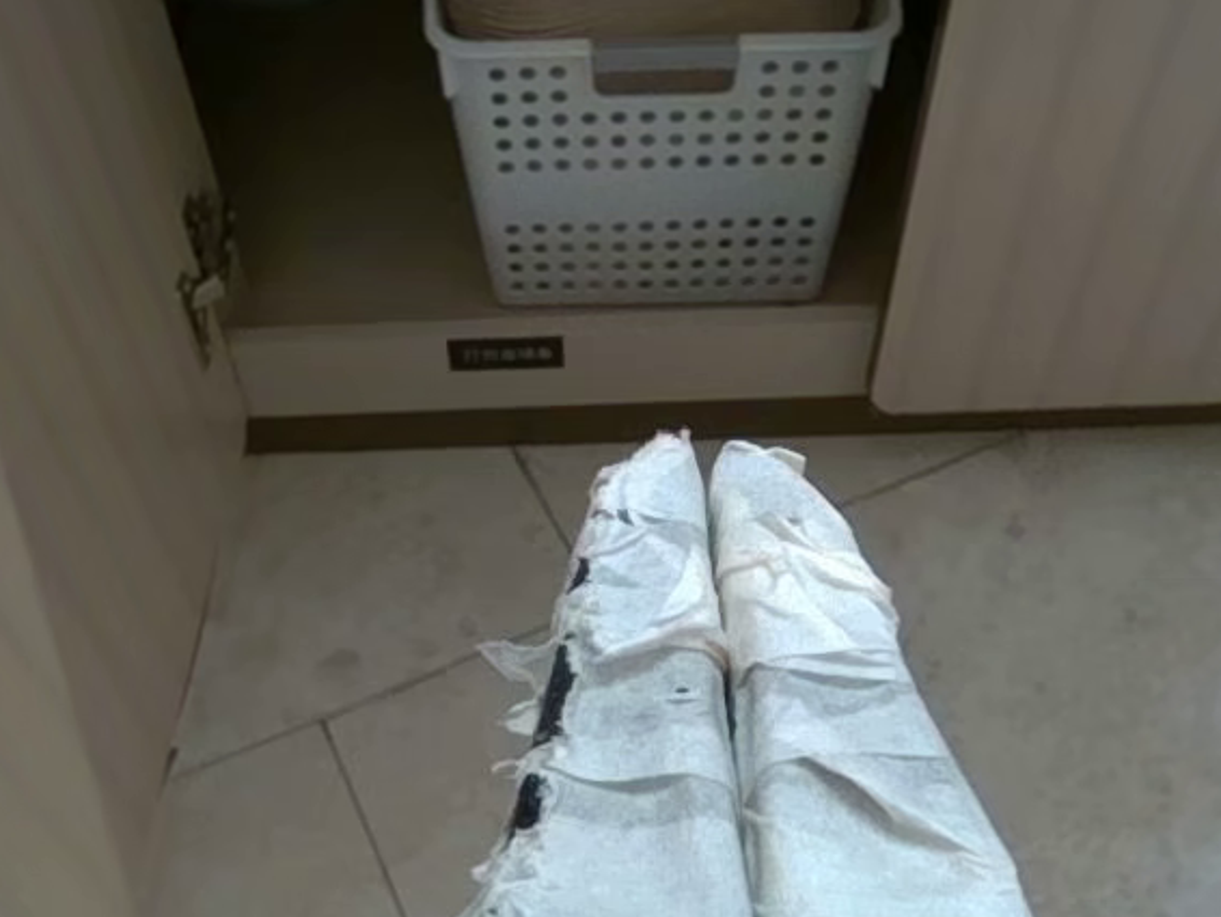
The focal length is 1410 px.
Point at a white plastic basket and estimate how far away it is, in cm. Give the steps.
Position in the image: (656, 197)
Endpoints: (463, 149), (881, 82)
Size in pixels = √((881 - 463)² + (149 - 82)²) = 423 px
True size ≈ 23.9 cm
Distance = focal length × true size / size in pixels = 1410 × 23.9 / 423 = 79.7 cm
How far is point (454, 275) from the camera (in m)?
0.929
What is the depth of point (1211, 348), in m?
0.856
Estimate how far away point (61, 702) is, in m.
0.642
